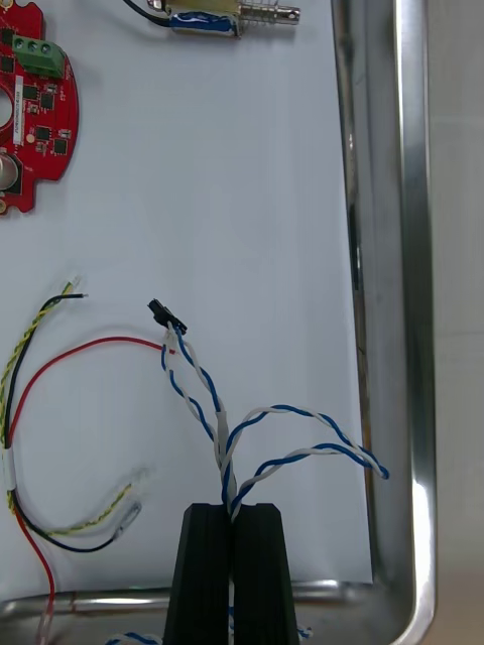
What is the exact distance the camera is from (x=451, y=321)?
0.607ft

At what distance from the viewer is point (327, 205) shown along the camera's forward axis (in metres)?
0.18

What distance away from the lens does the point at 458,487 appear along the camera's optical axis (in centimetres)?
20.0

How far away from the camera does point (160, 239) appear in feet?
0.60

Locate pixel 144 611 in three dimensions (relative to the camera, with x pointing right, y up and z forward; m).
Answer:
(-0.048, -0.155, 0.211)

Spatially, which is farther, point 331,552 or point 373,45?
point 331,552

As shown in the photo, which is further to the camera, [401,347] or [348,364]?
[348,364]

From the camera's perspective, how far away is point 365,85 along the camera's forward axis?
0.16 m

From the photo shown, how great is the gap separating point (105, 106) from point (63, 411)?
146mm

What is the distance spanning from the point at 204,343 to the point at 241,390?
0.03 meters

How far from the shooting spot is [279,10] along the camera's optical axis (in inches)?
6.20

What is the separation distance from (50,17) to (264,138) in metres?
0.10

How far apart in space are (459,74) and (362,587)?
247 mm

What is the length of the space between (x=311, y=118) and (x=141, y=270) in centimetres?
10.0

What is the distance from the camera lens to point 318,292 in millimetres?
183

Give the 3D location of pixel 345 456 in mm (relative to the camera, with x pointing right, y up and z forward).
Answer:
(56, -67, 197)

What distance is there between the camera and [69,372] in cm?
19.6

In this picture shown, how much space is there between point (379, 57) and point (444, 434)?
0.17m

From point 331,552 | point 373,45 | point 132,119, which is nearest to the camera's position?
point 373,45

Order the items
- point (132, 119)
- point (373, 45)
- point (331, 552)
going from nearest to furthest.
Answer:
point (373, 45), point (132, 119), point (331, 552)

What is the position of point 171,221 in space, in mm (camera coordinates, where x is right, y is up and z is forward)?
(-28, 46, 181)

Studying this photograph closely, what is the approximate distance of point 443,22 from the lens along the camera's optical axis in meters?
0.16
